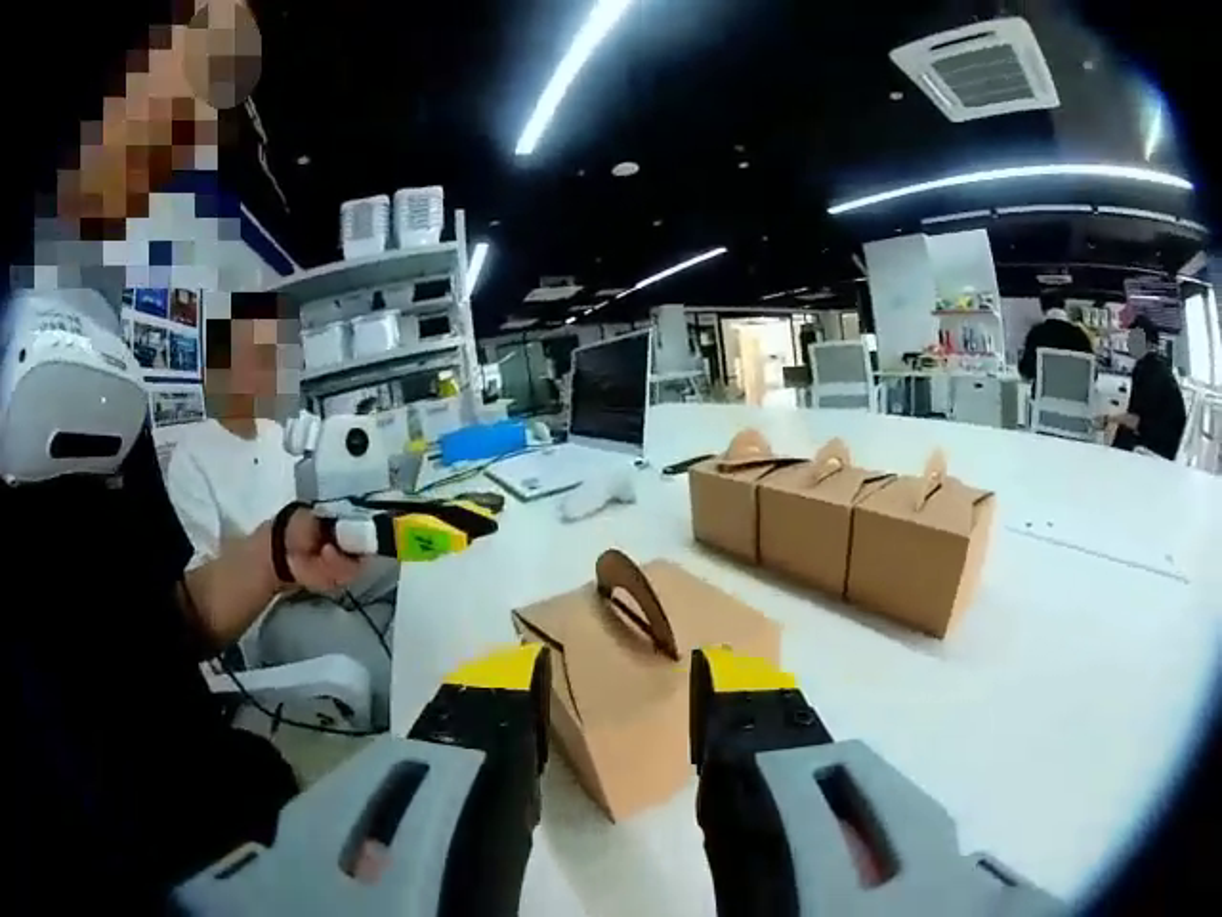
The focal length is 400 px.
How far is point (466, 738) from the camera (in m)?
0.058
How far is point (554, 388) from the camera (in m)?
5.832
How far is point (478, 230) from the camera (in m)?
3.334
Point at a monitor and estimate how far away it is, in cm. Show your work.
Location: (608, 400)
Edges: (605, 445), (613, 338)
Size in the image = √((613 − 605)² + (445 − 338)²) = 107 px
Actual size ≈ 23.2 cm
Distance = focal length × actual size / size in the image = 400 × 23.2 / 107 = 86.7 cm
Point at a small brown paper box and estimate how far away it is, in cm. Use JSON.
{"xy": [808, 501], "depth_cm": 28.9}
